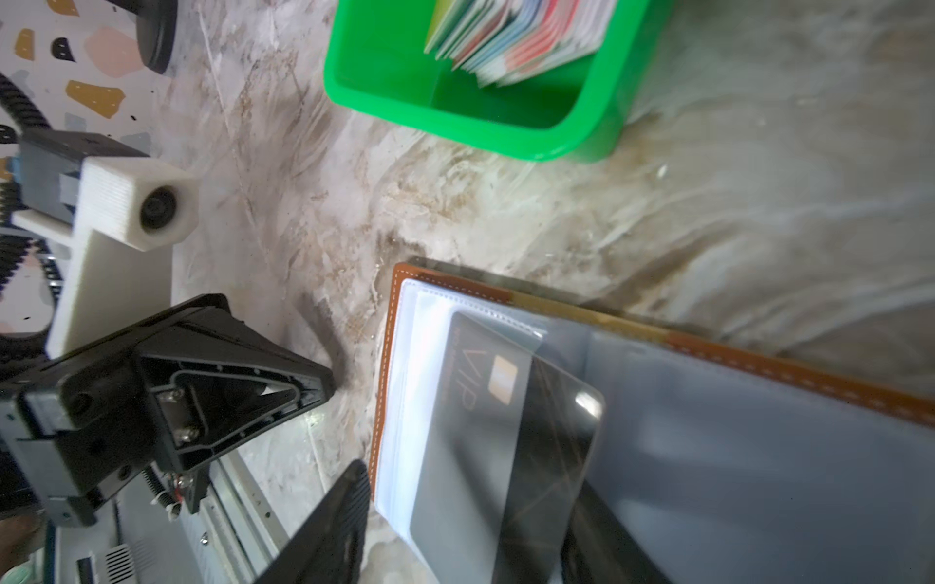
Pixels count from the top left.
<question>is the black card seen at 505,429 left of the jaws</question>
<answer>No.</answer>
